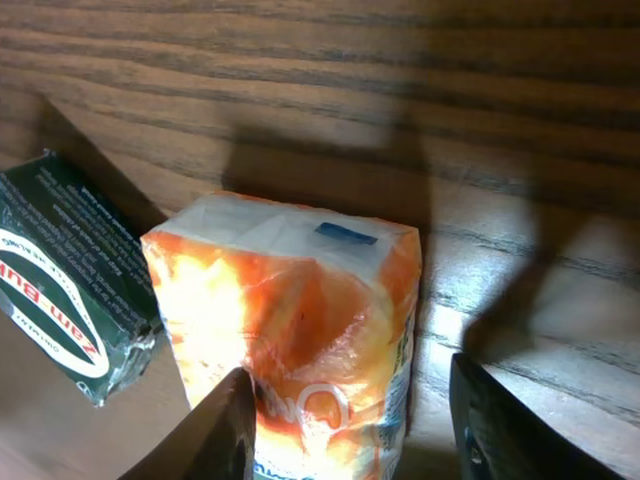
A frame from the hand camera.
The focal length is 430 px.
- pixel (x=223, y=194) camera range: 4.1in
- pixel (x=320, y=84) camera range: 3.3in
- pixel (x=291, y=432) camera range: 3.6in
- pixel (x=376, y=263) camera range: 2.9in
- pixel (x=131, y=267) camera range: 4.9in
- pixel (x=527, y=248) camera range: 3.1in
